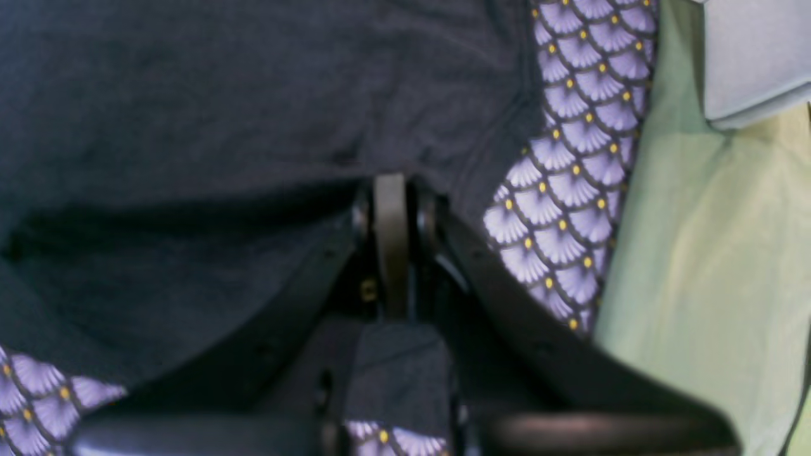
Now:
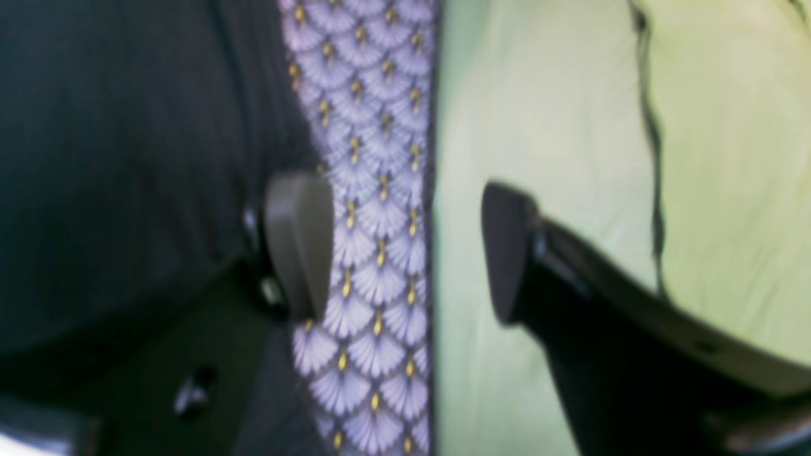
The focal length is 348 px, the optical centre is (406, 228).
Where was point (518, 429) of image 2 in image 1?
out of view
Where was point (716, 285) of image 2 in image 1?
out of view
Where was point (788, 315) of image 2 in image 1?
out of view
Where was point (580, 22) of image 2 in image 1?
[767, 239]
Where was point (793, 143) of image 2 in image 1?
out of view
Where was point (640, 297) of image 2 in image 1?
on the gripper
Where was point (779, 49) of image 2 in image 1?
out of view
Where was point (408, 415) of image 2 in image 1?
out of view
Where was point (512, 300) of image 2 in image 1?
on the gripper
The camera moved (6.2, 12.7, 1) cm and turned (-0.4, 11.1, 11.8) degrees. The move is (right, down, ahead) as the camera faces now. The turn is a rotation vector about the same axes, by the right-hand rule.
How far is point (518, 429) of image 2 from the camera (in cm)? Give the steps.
Match in image 1: out of view, so can't triangulate
Depth ≈ 21.2 cm
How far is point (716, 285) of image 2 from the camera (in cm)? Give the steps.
Match in image 1: out of view, so can't triangulate
Depth ≈ 28.6 cm
